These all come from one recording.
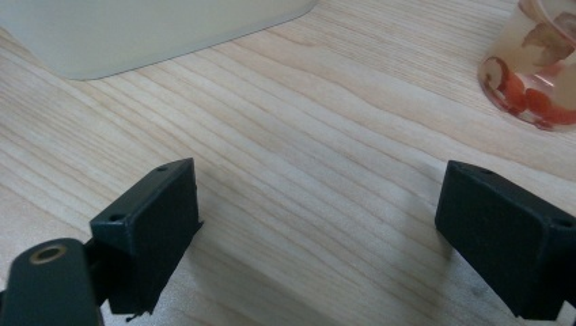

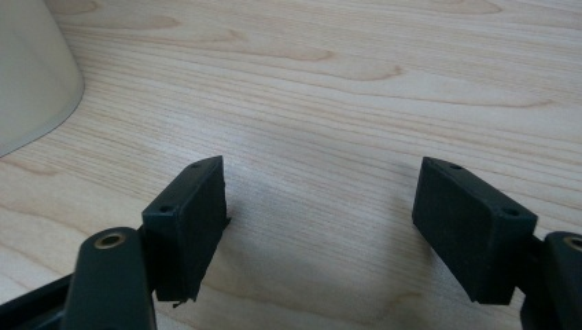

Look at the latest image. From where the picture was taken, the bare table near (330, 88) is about 13.4 centimeters away.
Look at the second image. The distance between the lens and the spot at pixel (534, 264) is 6.0 centimeters.
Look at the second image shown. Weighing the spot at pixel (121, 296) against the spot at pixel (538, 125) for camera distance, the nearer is the spot at pixel (121, 296).
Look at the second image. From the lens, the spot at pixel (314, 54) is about 14.5 centimeters away.
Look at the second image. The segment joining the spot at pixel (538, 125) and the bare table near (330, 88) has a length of 8.8 centimeters.
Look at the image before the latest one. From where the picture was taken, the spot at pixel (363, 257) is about 9.6 centimeters away.
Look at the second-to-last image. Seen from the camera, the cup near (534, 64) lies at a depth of 10.4 centimeters.
